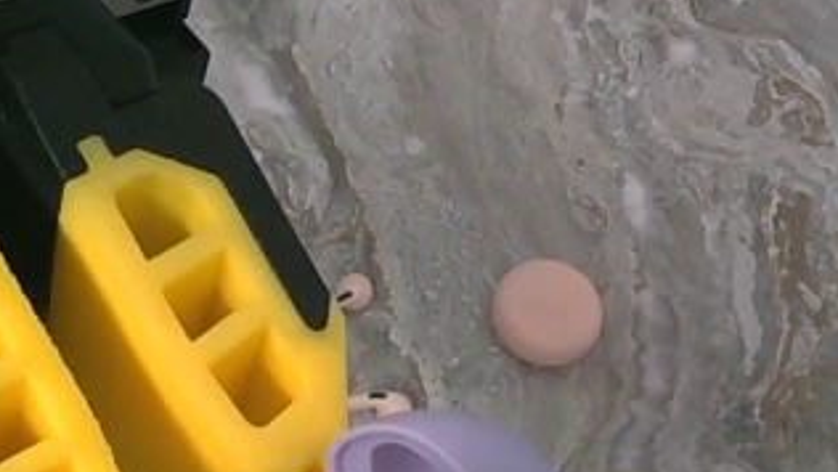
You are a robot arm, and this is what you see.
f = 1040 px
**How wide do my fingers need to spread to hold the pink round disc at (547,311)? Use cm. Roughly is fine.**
5 cm.

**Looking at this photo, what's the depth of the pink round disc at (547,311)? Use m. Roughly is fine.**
0.46 m.

